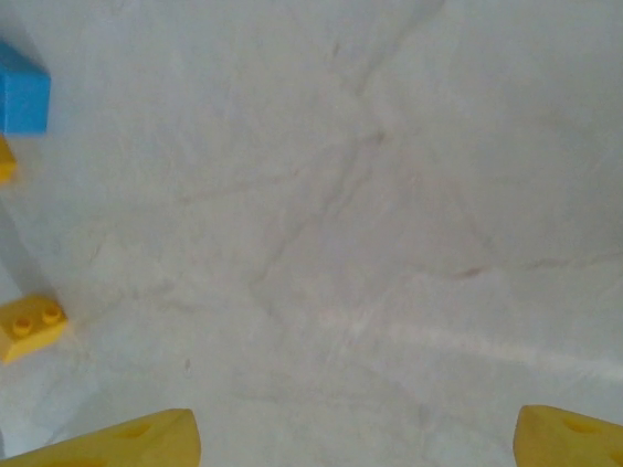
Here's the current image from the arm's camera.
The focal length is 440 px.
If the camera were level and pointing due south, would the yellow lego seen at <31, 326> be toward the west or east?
east
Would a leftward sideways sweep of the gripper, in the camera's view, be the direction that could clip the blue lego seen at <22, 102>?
yes
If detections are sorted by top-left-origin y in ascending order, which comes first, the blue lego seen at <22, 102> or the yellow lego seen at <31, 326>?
the blue lego
